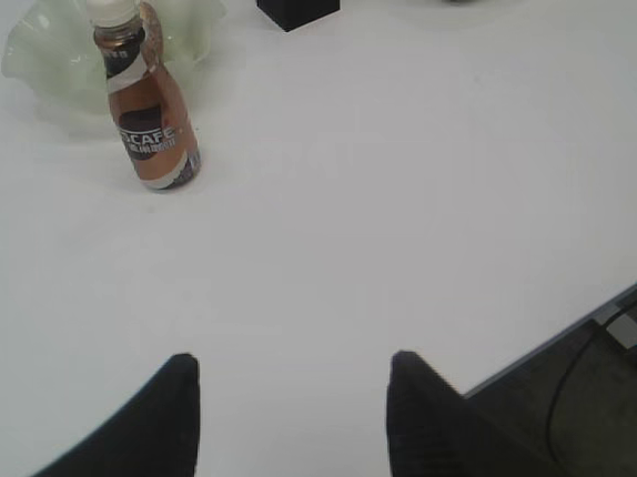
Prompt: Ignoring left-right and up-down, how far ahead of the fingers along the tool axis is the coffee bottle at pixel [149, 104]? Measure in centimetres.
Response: 31.8 centimetres.

